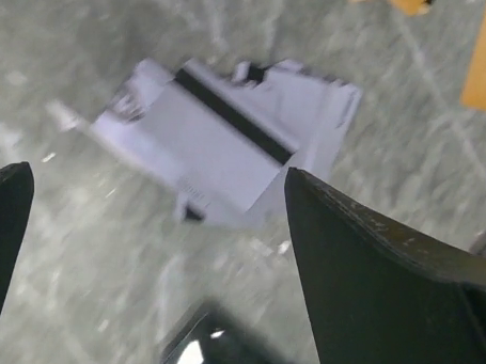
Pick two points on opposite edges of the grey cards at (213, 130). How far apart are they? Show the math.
Actual span ≈ 14.3 cm
Edges: (117, 93), (329, 175)
Apparent span = √((329 - 117)² + (175 - 93)²) = 227 px
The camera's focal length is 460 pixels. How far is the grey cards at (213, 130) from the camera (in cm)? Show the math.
Distance from the camera = focal length × actual span / apparent span = 460 × 14.3 / 227 = 29.0 cm
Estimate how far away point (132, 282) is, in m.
0.297
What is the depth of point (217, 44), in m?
0.288
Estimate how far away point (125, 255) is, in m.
0.295
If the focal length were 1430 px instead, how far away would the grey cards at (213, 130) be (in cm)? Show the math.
Distance from the camera = focal length × actual span / apparent span = 1430 × 14.3 / 227 = 90.1 cm
